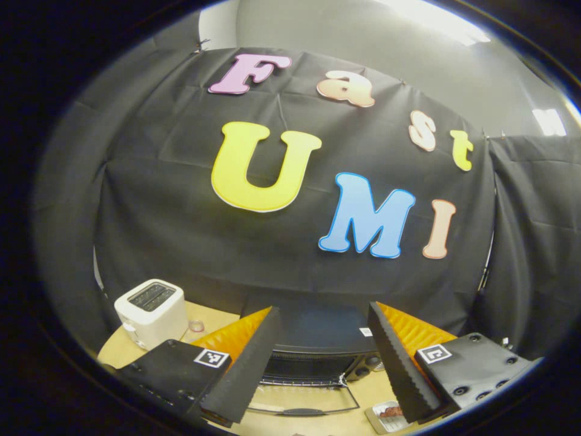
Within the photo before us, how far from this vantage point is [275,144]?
2.053 ft

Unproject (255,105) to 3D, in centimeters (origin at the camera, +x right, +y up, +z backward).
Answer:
(-14.9, 47.3, -60.3)

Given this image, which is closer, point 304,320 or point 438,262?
point 304,320

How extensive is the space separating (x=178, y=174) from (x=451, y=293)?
1425 mm

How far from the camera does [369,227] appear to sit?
65.9cm

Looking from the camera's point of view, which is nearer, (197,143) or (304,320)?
(304,320)

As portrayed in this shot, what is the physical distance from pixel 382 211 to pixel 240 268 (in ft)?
1.855

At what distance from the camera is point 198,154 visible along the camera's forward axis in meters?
0.600

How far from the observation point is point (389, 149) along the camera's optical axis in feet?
2.118

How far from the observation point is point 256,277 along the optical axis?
0.650 metres

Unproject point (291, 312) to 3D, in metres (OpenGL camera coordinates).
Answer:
(-0.006, -0.293, -0.473)

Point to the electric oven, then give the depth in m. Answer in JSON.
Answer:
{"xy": [318, 342], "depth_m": 0.346}

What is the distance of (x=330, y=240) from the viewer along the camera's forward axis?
654mm

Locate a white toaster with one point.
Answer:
(151, 312)

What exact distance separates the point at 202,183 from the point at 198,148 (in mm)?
150

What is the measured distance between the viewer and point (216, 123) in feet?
1.954

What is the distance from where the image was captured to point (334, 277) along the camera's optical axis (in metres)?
0.665

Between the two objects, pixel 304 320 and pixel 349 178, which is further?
pixel 349 178

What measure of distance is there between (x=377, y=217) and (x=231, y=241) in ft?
1.742

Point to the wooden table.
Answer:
[112, 351]

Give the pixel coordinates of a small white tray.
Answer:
[387, 423]
